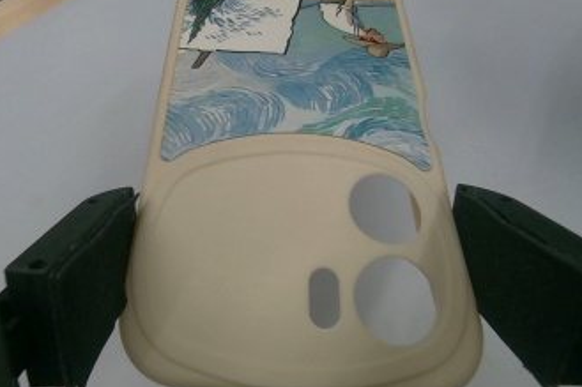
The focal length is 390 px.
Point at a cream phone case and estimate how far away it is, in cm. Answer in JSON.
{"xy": [291, 113], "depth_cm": 9.3}
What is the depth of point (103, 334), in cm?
7.4
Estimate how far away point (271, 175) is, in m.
0.085
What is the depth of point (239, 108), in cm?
9.4
